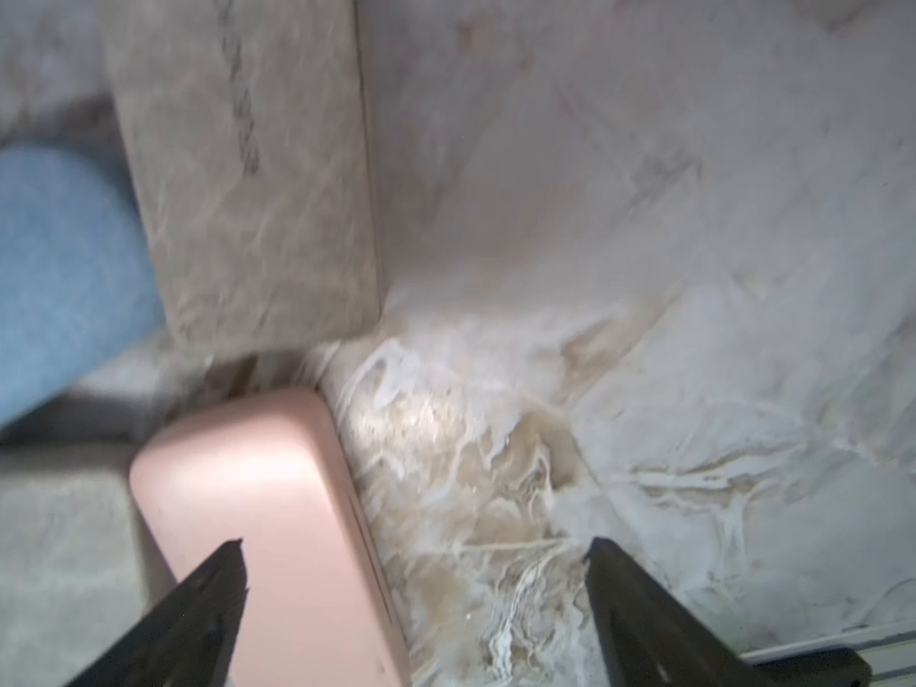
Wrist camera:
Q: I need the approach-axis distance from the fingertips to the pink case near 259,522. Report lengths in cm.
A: 3.5 centimeters.
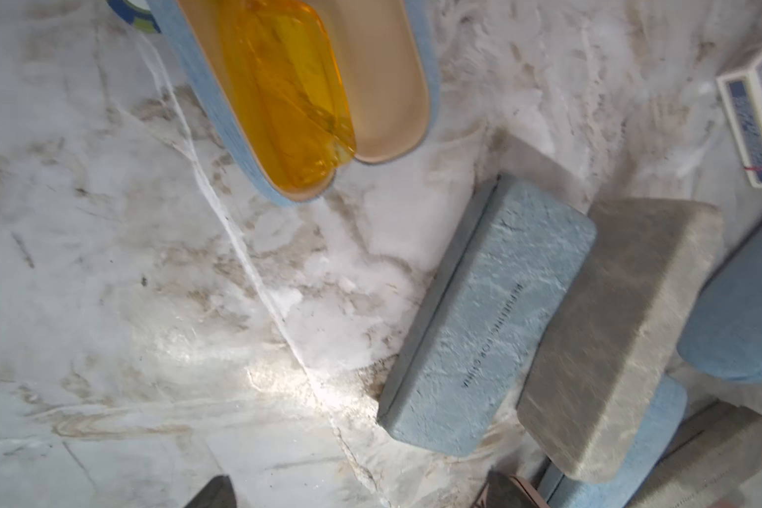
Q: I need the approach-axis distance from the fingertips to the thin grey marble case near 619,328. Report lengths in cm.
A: 10.3 centimeters.
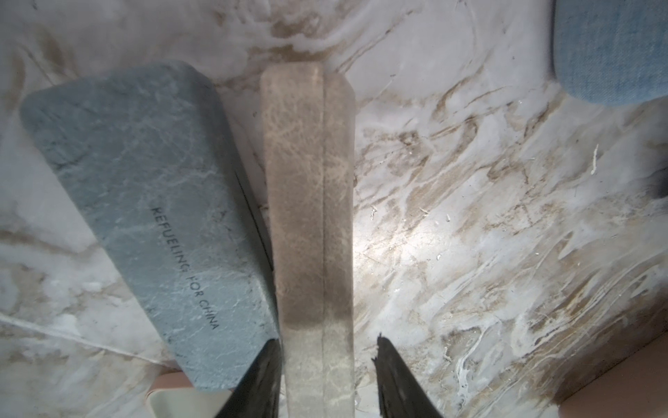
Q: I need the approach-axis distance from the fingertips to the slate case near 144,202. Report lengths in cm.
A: 2.8 centimeters.
